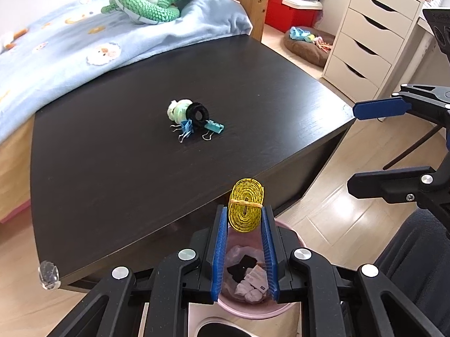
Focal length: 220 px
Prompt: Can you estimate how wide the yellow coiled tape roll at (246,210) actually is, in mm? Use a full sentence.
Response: To grasp the yellow coiled tape roll at (246,210), the gripper must open about 19 mm.

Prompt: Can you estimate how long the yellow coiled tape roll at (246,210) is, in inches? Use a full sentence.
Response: At full length, the yellow coiled tape roll at (246,210) measures close to 1.2 in.

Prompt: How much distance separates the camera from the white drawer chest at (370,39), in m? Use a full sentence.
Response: In this image, the depth of the white drawer chest at (370,39) is roughly 0.798 m.

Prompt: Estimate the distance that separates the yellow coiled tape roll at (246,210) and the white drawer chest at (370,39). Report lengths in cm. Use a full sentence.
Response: The distance from the yellow coiled tape roll at (246,210) to the white drawer chest at (370,39) is 108.0 cm.

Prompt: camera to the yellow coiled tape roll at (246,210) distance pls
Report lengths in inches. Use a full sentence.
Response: From the viewpoint of this photo, the yellow coiled tape roll at (246,210) is 4.7 in away.

